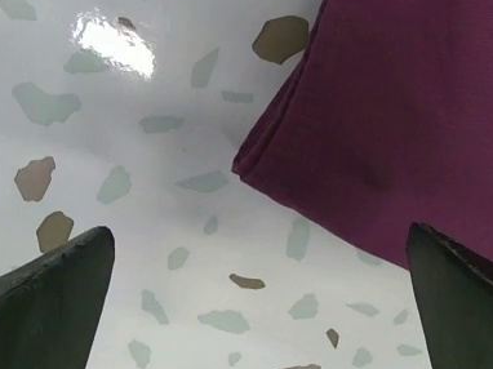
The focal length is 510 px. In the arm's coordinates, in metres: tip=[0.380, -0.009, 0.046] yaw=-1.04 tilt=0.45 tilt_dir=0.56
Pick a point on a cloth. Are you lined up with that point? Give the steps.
Cloth: pixel (488, 89)
Spot straight below the gripper: (265, 187)
Gap right in the picture ~ 0.073 m
Gap up in the picture ~ 0.035 m
Picture right, in the arm's axes = (cos(yaw), sin(yaw)) = (cos(-1.04), sin(-1.04)) = (0.506, -0.862)
Picture up, in the arm's axes = (-sin(yaw), cos(yaw)) = (0.862, 0.506)
Move = gap right * picture right + gap up * picture up = 0.073 * (0.506, -0.862) + 0.035 * (0.862, 0.506) = (0.067, -0.045) m
Goal = tip + move = (0.380, -0.009) + (0.067, -0.045) = (0.447, -0.054) m
Distance to move = sqrt(0.067**2 + (-0.045)**2) = 0.081 m
Lined up (within 0.02 m)? 0.081 >= 0.02, so no
